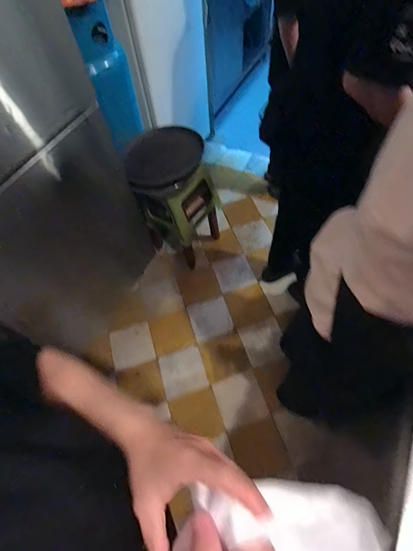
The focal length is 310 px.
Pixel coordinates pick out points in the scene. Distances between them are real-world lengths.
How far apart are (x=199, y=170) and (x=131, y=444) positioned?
1.017 m

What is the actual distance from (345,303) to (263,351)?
0.398 metres

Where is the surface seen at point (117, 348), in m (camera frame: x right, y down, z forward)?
(-0.415, 0.339, 1.437)

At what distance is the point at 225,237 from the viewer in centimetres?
164.0

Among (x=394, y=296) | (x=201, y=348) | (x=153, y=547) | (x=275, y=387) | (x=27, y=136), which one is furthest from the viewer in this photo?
(x=201, y=348)

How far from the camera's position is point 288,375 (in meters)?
1.265

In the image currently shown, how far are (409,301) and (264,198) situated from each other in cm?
152.3

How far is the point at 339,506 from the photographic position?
0.854 ft

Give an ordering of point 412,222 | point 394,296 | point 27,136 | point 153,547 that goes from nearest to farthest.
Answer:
point 153,547 → point 412,222 → point 394,296 → point 27,136

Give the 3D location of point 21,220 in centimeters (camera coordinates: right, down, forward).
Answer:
(-58.2, -17.2, 96.6)

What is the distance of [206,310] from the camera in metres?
1.455

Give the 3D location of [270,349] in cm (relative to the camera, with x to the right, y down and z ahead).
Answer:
(28.1, 32.3, 133.4)

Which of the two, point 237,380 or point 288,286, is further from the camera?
point 288,286

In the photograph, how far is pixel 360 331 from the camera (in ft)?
3.778

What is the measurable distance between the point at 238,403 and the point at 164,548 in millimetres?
1086

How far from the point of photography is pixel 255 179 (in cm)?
190.3

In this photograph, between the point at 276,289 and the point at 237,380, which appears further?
the point at 276,289

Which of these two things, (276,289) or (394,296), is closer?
(394,296)

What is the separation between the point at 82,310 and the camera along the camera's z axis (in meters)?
1.507

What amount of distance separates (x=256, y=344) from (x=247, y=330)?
81mm

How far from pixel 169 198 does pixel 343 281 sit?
88.7cm

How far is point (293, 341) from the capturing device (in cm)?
129.6

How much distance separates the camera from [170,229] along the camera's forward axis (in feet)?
4.763
